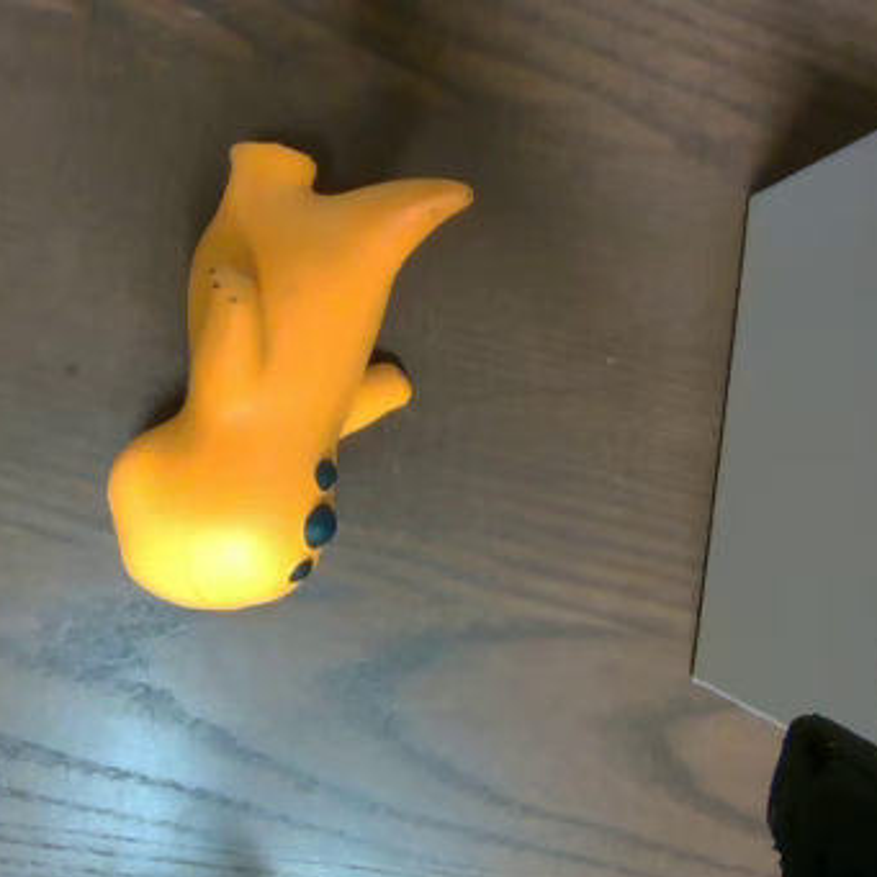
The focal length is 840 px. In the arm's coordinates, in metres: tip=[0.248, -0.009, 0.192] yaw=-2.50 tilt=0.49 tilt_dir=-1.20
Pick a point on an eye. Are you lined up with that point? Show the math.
Eye: at (322, 518)
Spot straight below the gripper: (289, 586)
Error right in the picture ≈ 0.009 m
Error up in the picture ≈ 0.020 m
Picture right, in the arm's axes = (cos(yaw), sin(yaw)) = (cos(-2.50), sin(-2.50)) = (-0.801, -0.598)
Picture up, in the arm's axes = (-sin(yaw), cos(yaw)) = (0.598, -0.801)
Move = error right * picture right + error up * picture up = 0.009 * (-0.801, -0.598) + 0.020 * (0.598, -0.801) = (0.005, -0.021) m
Target = tip + move = (0.248, -0.009) + (0.005, -0.021) = (0.253, -0.030) m
Distance to move = sqrt(0.005^2 + (-0.021)^2) = 0.022 m
Lined up (within 0.02 m)? 0.022 >= 0.02, so no
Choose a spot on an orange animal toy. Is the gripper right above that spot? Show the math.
Orange animal toy: at (225, 477)
Spot straight below the gripper: (289, 586)
Error right in the picture ≈ -0.019 m
Error up in the picture ≈ 0.032 m
Picture right, in the arm's axes = (cos(yaw), sin(yaw)) = (cos(-2.50), sin(-2.50)) = (-0.801, -0.598)
Picture up, in the arm's axes = (-sin(yaw), cos(yaw)) = (0.598, -0.801)
Move = error right * picture right + error up * picture up = -0.019 * (-0.801, -0.598) + 0.032 * (0.598, -0.801) = (0.034, -0.014) m
Target = tip + move = (0.248, -0.009) + (0.034, -0.014) = (0.282, -0.023) m
Distance to move = sqrt(0.034^2 + (-0.014)^2) = 0.037 m
Lined up (within 0.02 m)? 0.037 >= 0.02, so no
